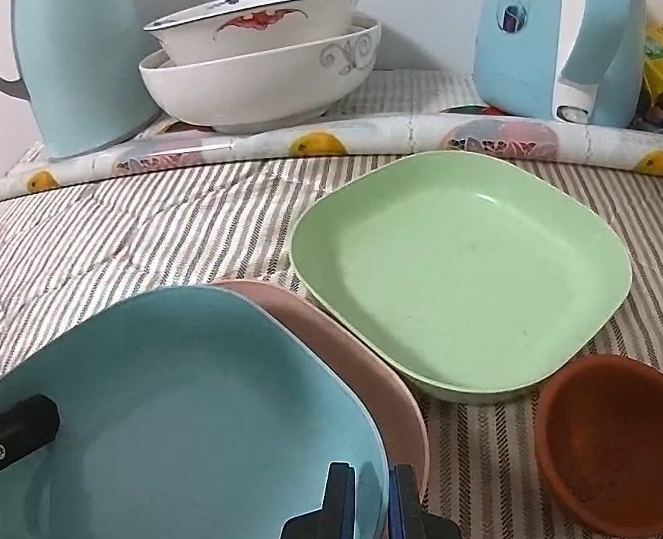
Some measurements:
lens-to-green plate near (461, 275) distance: 0.234 m
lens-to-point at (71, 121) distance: 0.375 m
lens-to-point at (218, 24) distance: 0.283 m
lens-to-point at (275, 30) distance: 0.293 m
